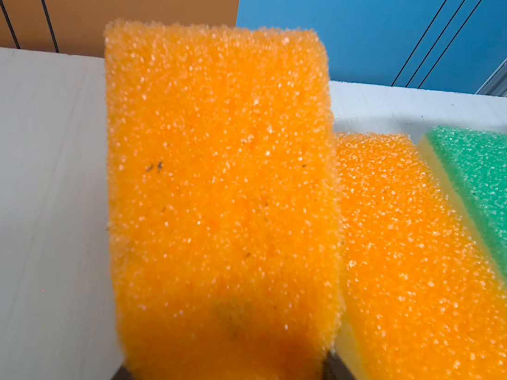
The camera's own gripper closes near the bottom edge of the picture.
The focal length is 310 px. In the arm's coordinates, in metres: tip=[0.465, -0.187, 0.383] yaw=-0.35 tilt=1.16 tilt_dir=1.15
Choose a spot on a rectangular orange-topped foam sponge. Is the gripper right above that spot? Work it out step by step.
Rectangular orange-topped foam sponge: pixel (227, 227)
Where the gripper would land: (230, 361)
Offset right in the image ≈ -0.007 m
Offset up in the image ≈ 0.025 m
Image right, in the arm's axes = (cos(yaw), sin(yaw)) = (cos(-0.35), sin(-0.35)) = (0.939, -0.343)
Image up, in the arm's axes = (-sin(yaw), cos(yaw)) = (0.343, 0.939)
Move = offset right * image right + offset up * image up = -0.007 * (0.939, -0.343) + 0.025 * (0.343, 0.939) = (0.002, 0.026) m
Goal = tip + move = (0.465, -0.187) + (0.002, 0.026) = (0.467, -0.161) m
Length of the move = sqrt(0.002^2 + 0.026^2) = 0.026 m
Lined up (within 0.02 m)? 0.026 >= 0.02, so no
